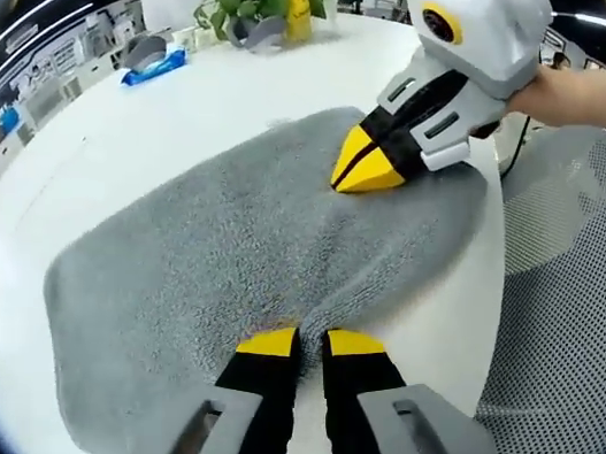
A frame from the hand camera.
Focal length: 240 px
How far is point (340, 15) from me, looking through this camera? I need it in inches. About 39.7 in from the camera.
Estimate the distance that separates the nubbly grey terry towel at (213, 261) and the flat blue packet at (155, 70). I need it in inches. Around 21.6 in.
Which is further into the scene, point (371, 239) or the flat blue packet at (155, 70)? That would be the flat blue packet at (155, 70).
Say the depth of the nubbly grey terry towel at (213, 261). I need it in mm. Depth: 144 mm.
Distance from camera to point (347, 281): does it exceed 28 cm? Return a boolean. false
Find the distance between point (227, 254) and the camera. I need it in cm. Roughly 14.7 cm.
